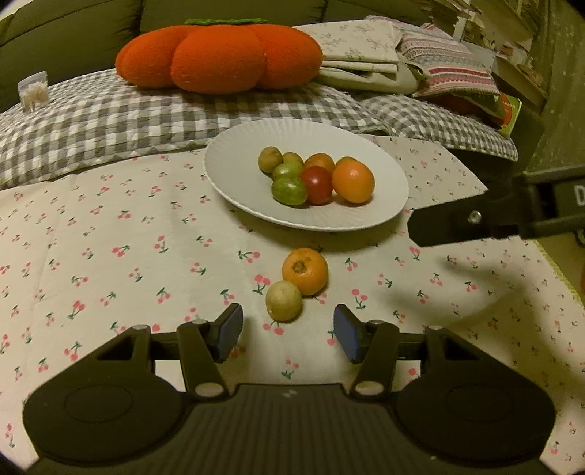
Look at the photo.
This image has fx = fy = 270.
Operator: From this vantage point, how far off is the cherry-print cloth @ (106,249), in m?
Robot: approx. 0.207m
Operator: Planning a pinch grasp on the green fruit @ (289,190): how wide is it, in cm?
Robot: approx. 3.2cm
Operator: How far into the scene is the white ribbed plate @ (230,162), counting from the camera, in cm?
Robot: approx. 27.3cm
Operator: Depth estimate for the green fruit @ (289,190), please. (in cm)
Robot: approx. 24.0cm
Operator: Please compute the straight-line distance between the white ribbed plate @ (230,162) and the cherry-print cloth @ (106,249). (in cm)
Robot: approx. 15.3cm
